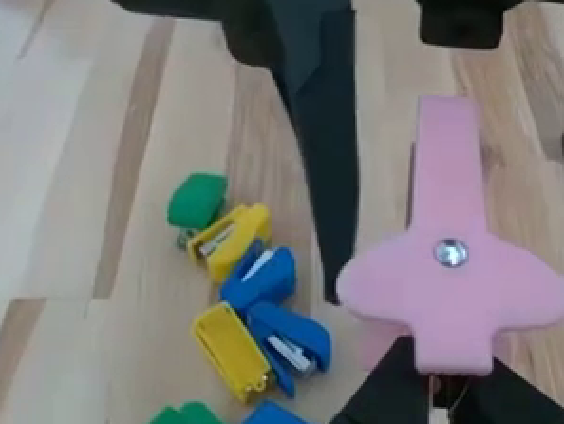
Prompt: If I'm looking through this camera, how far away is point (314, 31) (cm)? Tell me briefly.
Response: Relative to the camera, point (314, 31) sits at a depth of 11.7 centimeters.

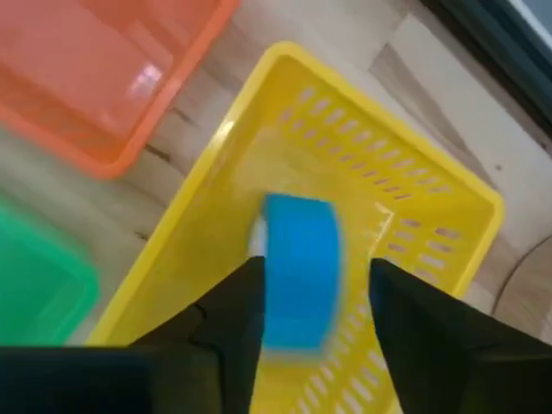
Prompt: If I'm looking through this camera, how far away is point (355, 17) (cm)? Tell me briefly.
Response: Relative to the camera, point (355, 17) sits at a depth of 19.1 centimeters.

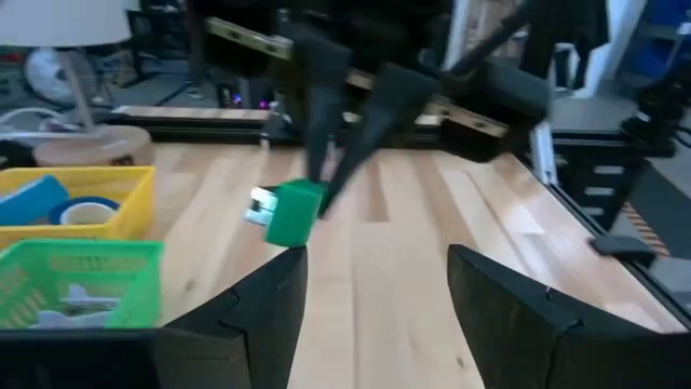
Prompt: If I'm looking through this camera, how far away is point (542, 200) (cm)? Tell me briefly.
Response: Relative to the camera, point (542, 200) sits at a depth of 45.7 centimeters.

